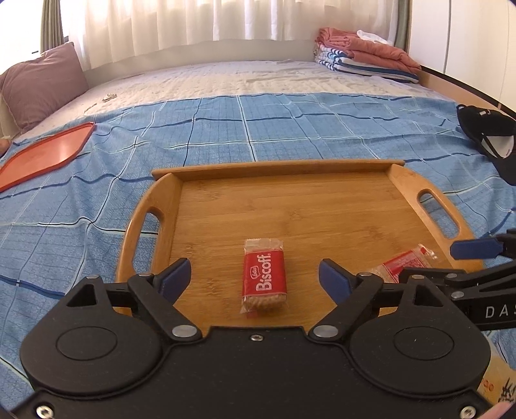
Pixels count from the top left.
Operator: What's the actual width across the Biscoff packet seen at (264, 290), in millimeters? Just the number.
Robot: 35
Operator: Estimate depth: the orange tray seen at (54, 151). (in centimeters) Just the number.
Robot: 43.7
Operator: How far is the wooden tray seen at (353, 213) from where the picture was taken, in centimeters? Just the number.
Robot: 26.6
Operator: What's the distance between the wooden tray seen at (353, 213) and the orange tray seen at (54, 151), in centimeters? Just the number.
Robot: 66.2
